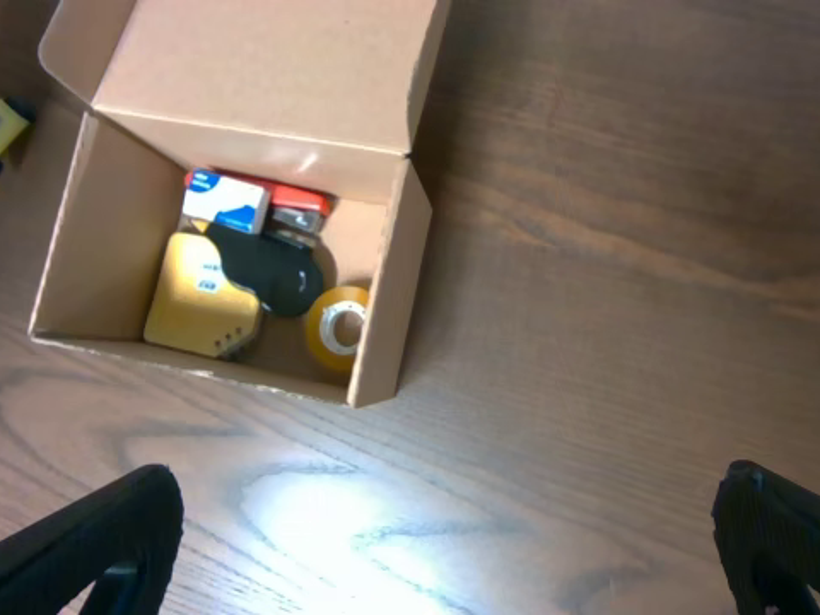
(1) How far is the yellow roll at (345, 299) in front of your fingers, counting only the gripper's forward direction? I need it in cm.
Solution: About 26.3 cm along the axis.
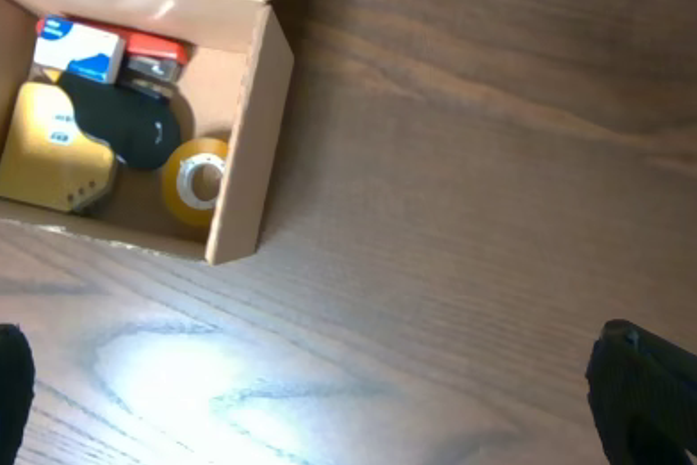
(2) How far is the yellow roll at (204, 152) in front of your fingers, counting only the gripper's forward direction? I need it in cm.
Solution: About 26.3 cm along the axis.
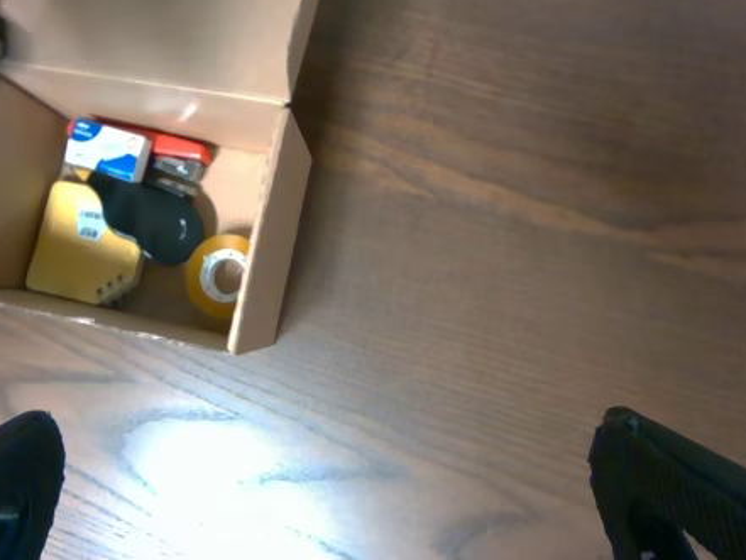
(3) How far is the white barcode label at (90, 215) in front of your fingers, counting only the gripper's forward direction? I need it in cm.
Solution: About 28.7 cm along the axis.
